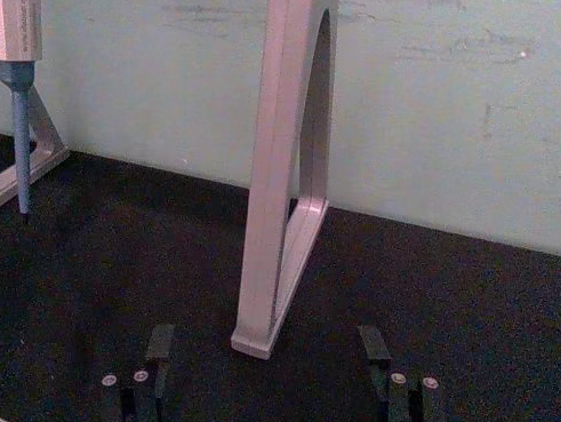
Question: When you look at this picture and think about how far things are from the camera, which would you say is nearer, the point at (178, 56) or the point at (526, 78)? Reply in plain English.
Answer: Between the point at (178, 56) and the point at (526, 78), the one closer to the camera is the point at (526, 78).

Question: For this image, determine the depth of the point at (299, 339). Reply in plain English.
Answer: Seen from the camera, the point at (299, 339) lies at a depth of 0.300 m.

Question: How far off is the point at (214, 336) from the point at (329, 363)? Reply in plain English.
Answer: Measured in 3D, the distance from the point at (329, 363) to the point at (214, 336) is 0.076 m.

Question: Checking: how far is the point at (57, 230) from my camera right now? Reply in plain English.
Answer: Looking through the camera, the point at (57, 230) is about 0.371 m away.

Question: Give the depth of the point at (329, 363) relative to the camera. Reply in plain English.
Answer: The point at (329, 363) is at a depth of 0.288 m.

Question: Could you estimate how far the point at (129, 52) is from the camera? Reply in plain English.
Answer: From where the picture was taken, the point at (129, 52) is about 0.396 m away.

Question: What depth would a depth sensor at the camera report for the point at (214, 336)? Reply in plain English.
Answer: In camera coordinates, the point at (214, 336) has a depth of 0.298 m.

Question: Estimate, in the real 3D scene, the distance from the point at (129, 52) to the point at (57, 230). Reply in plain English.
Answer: The direct distance between the point at (129, 52) and the point at (57, 230) works out to 0.172 m.

